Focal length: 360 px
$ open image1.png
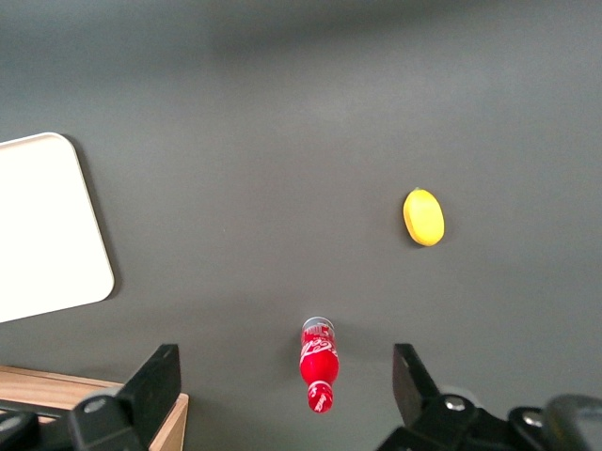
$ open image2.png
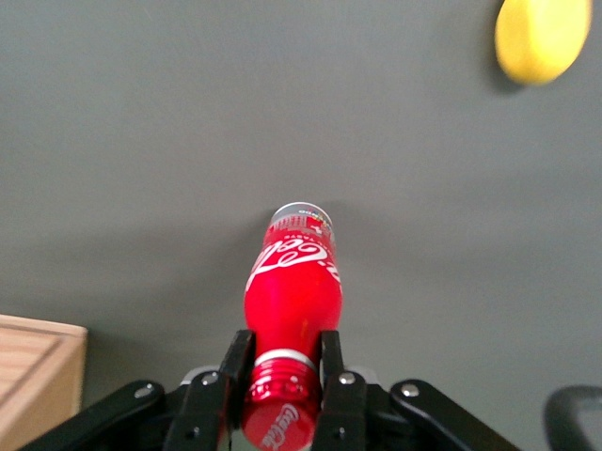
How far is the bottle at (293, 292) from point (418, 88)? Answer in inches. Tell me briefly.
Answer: approx 9.3 inches
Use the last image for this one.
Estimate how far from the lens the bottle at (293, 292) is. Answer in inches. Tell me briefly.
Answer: Looks like 6.1 inches.
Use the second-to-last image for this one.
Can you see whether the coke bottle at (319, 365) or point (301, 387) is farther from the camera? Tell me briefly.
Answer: Point (301, 387) is the more distant one.
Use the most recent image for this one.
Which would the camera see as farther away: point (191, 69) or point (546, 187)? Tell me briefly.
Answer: I think point (546, 187).
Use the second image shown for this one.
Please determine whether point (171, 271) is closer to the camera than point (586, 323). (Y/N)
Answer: Y
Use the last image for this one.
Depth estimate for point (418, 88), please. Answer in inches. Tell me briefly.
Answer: 12.2 inches or so.
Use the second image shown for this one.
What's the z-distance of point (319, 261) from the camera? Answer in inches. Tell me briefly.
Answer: It's 7.0 inches away.
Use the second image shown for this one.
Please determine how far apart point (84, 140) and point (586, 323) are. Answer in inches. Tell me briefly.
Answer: Around 21.4 inches.
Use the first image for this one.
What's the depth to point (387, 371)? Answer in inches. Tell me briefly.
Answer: The camera is 23.2 inches from point (387, 371).
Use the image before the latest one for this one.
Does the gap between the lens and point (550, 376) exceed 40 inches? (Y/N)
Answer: N
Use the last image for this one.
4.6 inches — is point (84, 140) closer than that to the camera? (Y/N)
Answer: N
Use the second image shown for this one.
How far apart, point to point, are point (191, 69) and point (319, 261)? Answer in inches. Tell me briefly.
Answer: My estimate is 8.0 inches.
